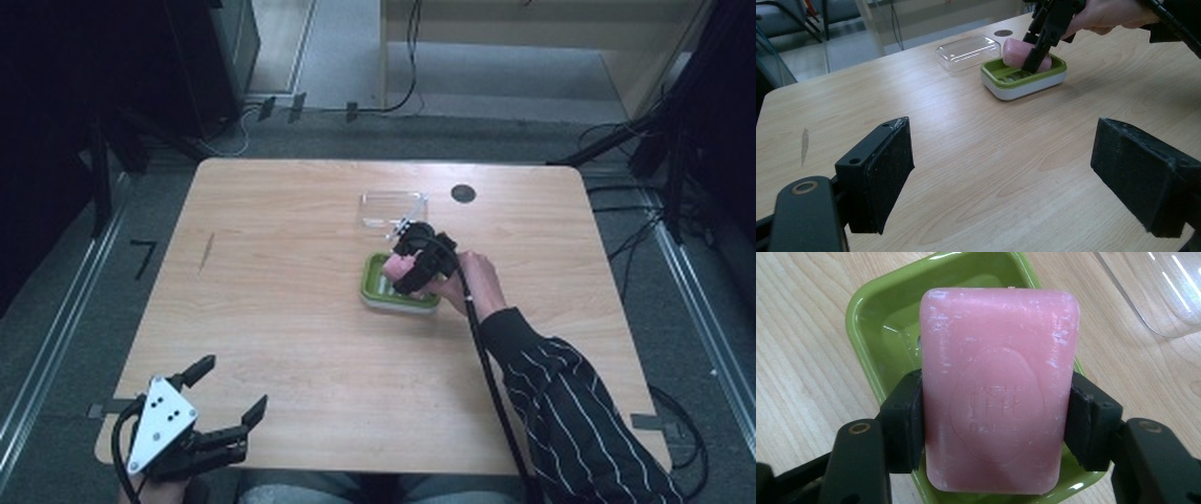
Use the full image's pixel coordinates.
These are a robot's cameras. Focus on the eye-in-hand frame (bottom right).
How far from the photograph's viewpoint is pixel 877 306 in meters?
0.11

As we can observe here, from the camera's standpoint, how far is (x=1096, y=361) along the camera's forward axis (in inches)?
5.77

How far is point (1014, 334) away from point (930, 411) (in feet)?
0.12

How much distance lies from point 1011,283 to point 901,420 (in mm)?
94

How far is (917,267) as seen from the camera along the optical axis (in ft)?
0.36

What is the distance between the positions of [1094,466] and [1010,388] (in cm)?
3.8

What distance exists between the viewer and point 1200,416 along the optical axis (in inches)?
5.72

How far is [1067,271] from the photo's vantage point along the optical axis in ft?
0.50

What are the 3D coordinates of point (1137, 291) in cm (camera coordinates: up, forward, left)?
(5.8, 15.2, -10.7)

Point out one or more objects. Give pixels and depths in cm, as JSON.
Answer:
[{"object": "green soap dish", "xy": [868, 310], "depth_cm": 11.0}]

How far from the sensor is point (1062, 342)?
0.219 ft

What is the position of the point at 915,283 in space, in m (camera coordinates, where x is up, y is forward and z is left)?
(0.047, 0.114, 0.032)

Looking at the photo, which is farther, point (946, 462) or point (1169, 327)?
point (1169, 327)

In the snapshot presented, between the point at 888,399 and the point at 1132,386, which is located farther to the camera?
the point at 1132,386

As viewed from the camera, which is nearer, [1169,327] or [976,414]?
[976,414]

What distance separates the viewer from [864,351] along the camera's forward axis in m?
0.10

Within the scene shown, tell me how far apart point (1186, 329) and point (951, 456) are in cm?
17.4

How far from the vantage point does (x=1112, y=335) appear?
0.15 m
